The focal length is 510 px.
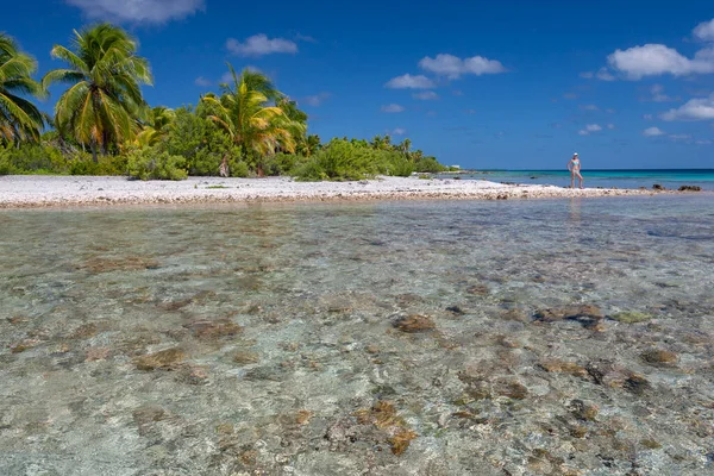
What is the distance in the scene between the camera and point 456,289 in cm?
559

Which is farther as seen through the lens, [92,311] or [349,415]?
[92,311]

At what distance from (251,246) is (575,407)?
647 centimetres

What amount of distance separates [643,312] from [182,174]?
956 inches

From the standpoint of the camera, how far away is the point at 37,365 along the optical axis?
11.3 feet

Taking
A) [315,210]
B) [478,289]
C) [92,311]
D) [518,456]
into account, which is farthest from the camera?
[315,210]

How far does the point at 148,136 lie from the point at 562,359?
38.0 meters

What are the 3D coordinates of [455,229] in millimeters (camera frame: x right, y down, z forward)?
(2141, -195, 11086)

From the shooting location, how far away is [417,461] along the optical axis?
7.84 feet

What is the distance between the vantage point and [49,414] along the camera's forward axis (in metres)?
2.79

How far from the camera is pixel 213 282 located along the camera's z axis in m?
5.90

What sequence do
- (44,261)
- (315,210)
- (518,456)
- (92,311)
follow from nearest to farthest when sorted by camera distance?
(518,456), (92,311), (44,261), (315,210)

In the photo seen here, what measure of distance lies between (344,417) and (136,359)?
5.48 ft

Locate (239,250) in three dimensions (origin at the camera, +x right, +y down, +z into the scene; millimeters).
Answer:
(-1892, 202, 8203)

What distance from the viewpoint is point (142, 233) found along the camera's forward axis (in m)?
10.1

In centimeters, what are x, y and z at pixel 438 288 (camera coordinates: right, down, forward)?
(90, 56, 564)

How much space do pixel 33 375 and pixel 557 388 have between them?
3311 millimetres

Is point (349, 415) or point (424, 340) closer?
point (349, 415)

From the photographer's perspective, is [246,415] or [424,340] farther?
[424,340]

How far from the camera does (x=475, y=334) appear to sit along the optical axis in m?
4.09

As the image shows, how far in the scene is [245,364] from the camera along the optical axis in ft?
11.5

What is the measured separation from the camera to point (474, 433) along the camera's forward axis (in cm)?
262

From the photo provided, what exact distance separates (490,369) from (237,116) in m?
29.0
